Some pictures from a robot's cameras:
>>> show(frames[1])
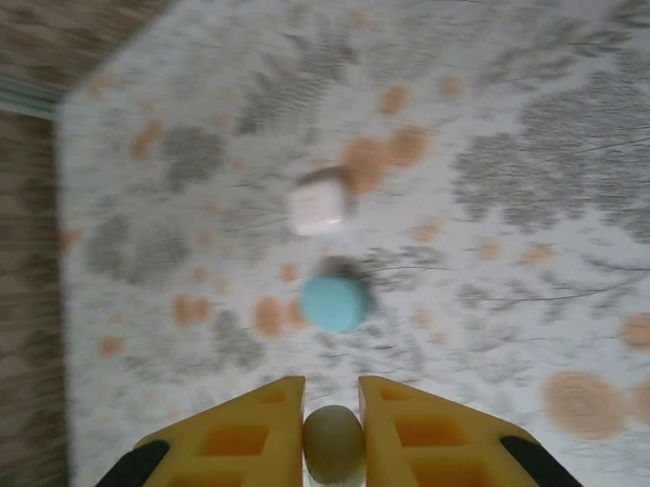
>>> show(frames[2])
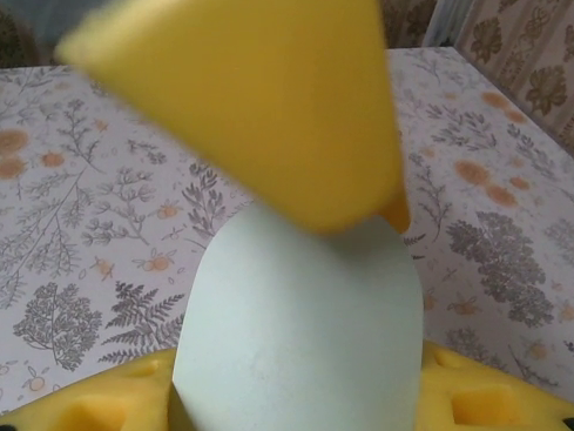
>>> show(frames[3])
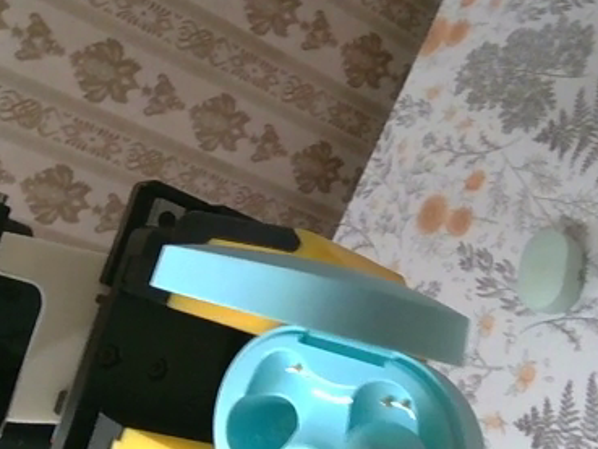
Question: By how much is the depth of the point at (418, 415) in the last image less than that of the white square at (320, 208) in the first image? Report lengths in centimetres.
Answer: 21.3

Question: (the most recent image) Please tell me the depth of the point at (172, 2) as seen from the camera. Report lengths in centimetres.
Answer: 67.4

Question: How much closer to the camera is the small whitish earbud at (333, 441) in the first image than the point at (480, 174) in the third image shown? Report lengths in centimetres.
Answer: 48.5

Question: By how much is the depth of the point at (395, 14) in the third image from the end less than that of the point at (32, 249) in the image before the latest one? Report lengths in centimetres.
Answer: 6.7

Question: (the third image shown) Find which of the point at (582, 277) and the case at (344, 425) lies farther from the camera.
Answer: point at (582, 277)

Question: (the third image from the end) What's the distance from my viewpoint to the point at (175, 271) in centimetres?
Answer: 48.5

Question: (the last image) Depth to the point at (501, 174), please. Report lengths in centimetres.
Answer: 54.7

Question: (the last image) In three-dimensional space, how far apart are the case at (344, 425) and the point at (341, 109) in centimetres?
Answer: 69.3

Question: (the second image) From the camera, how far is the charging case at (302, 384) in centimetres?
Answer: 7.3

